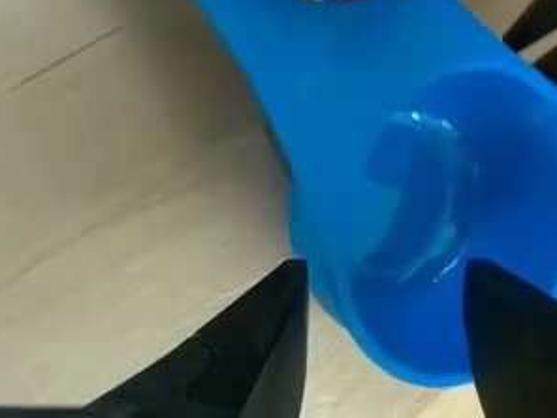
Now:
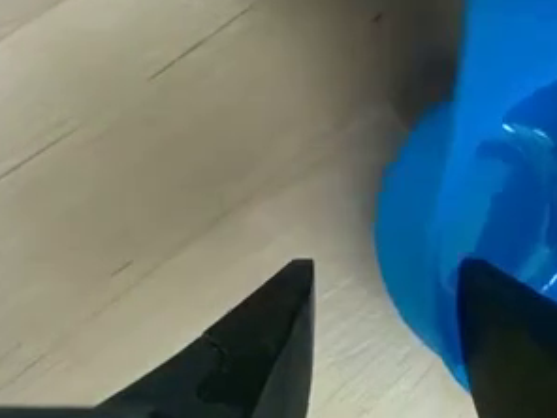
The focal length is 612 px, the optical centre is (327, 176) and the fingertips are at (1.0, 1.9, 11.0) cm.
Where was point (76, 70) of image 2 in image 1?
out of view
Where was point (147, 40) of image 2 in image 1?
[1, 53]
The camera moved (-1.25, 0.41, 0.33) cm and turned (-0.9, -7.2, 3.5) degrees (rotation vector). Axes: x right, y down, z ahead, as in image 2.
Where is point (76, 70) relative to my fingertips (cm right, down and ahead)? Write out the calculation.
In image 1: out of view, so can't triangulate
Estimated depth: about 10.4 cm
Right of the camera = (x - centre x) * depth / focal length = (76 - 327) * 10.4 / 612 = -4.3 cm
Down from the camera = (y - centre y) * depth / focal length = (70 - 176) * 10.4 / 612 = -1.8 cm
Offset = (right, down, depth) - fingertips = (-4.3, -1.8, 10.4) - (1.0, 1.9, 11.0) = (-5.3, -3.7, -0.6) cm
If I closed now, would that point be between the fingertips? no
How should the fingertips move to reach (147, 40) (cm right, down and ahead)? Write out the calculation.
In image 1: (1, 53)
Lens distortion: small
Corrected for the turn = (1, 53) rotated by (0.9, 7.2, -3.5) degrees = (87, 67)
Disparity in x = 87 - 147 = -60 px
Pixels from centre = 87 - 327 = -240 px
Depth = (focal length * move right - pixels from centre * move ahead) / disparity = (612 * (-1.25) - (-240) * 0.33) / (-60) = (-765 - (-79.2)) / (-60) = -685.8 / (-60) = 11.4 cm
Right of the camera = (x - centre x) * depth / focal length = (147 - 327) * 11.4 / 612 = -3.4 cm
Down from the camera = (y - centre y) * depth / focal length = (40 - 176) * 11.4 / 612 = -2.5 cm
Offset = (right, down, depth) - fingertips = (-3.4, -2.5, 11.4) - (1.0, 1.9, 11.0) = (-4.4, -4.4, 0.4) cm
If I closed now, would that point be between the fingertips? no
